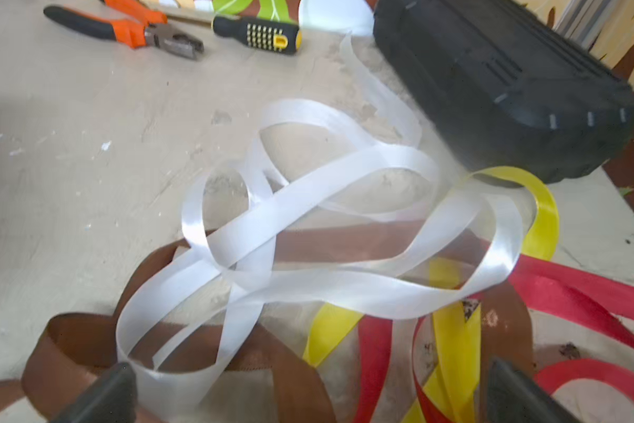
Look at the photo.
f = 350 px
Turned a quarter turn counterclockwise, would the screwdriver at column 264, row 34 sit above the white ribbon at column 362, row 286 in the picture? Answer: no
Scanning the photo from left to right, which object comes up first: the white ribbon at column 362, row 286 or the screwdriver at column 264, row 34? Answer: the screwdriver
